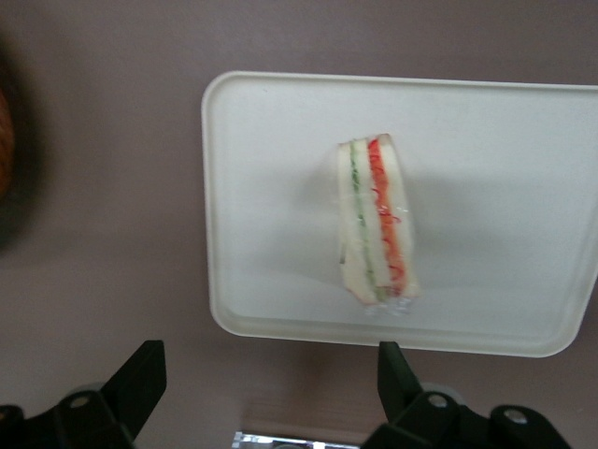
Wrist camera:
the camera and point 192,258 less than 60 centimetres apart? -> yes
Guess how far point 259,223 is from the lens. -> Relative to the camera, point 259,223 sits at a depth of 36.3 centimetres.
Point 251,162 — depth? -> Point 251,162 is at a depth of 34.3 centimetres.
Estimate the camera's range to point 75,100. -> Point 75,100 appears at a camera distance of 33.7 centimetres.
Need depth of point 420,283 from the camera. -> Point 420,283 lies at roughly 37.1 centimetres from the camera.
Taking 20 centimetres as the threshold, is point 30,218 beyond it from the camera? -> yes
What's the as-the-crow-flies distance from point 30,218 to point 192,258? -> Taking depth into account, point 30,218 and point 192,258 are 17.5 centimetres apart.
